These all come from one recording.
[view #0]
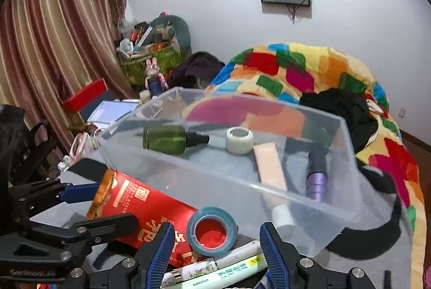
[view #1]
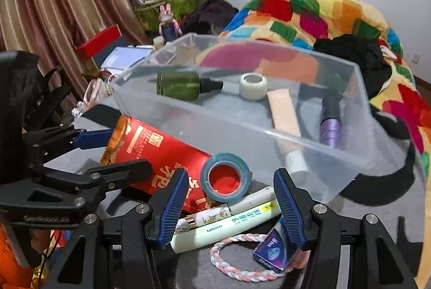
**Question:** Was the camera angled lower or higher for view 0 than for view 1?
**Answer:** higher

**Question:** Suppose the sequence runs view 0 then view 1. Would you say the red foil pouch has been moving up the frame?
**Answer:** yes

